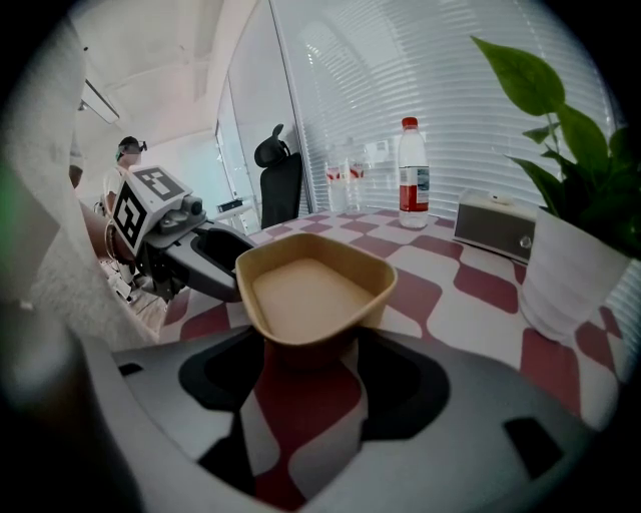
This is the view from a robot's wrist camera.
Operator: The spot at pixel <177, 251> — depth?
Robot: 103 mm
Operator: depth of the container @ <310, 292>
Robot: 140 mm
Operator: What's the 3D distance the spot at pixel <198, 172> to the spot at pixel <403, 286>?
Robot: 3899 mm
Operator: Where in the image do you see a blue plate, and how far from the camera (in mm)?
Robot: not in frame
